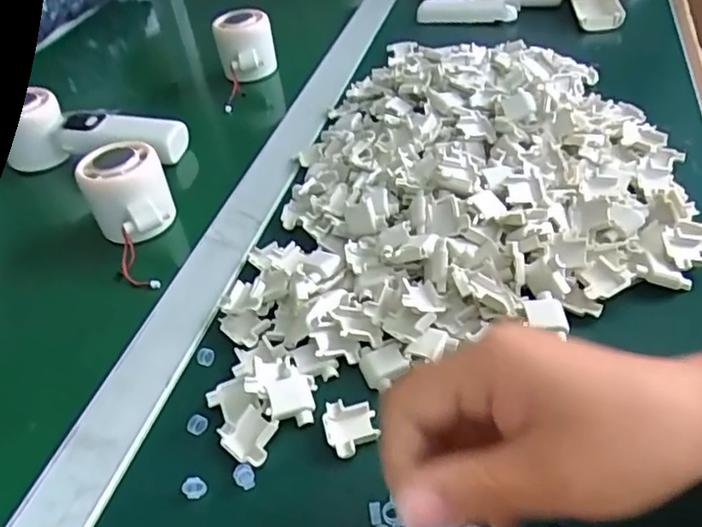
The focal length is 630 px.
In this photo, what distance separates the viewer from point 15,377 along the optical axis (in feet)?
2.206

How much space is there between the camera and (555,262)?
0.342m

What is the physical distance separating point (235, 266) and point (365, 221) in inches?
3.60

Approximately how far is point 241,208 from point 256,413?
193mm

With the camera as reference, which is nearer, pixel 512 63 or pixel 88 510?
pixel 88 510

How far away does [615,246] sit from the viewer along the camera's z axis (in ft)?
1.192

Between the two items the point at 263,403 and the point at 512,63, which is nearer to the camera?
the point at 263,403

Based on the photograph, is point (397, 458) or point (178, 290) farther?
point (178, 290)

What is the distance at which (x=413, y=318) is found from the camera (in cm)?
33.6

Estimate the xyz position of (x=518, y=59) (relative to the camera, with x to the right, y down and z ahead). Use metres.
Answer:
(0.139, -0.169, 0.523)

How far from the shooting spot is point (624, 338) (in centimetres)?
33.8

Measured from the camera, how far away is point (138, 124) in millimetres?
526

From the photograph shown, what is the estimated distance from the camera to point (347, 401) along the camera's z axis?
1.032ft

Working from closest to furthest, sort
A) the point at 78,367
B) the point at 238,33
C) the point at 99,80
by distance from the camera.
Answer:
1. the point at 238,33
2. the point at 78,367
3. the point at 99,80

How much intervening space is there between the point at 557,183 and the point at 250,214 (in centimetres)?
21.3

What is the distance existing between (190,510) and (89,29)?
76.9 centimetres

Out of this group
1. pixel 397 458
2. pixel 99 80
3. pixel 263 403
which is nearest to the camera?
pixel 397 458

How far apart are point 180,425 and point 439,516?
0.555 feet

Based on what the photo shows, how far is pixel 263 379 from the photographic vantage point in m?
0.320

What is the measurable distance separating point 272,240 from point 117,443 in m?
0.163

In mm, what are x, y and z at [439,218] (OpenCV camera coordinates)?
(53, -27, 380)

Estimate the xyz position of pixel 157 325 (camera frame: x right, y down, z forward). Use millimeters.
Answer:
(-117, 37, 380)

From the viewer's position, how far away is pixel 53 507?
29.4 cm
